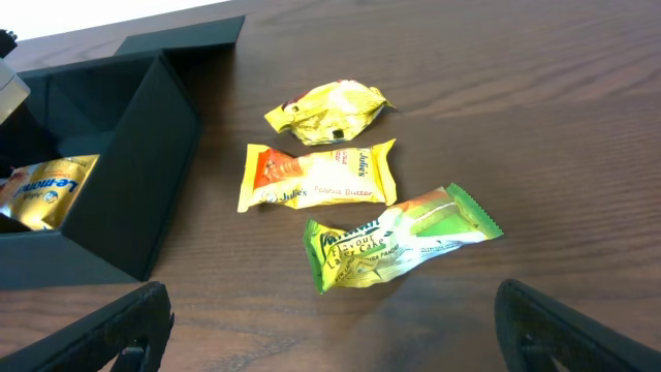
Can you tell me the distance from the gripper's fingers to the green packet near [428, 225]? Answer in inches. 5.1 inches
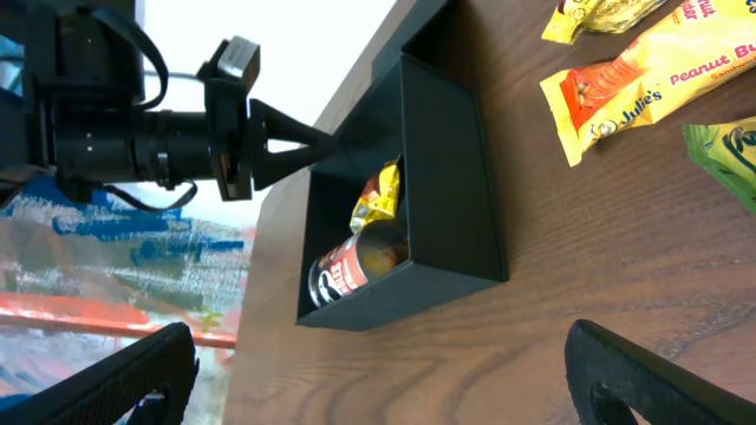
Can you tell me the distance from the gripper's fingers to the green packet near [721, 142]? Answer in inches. 6.2 inches
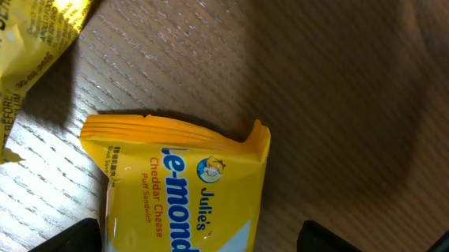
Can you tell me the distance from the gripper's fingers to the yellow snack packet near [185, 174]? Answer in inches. 1.2 inches
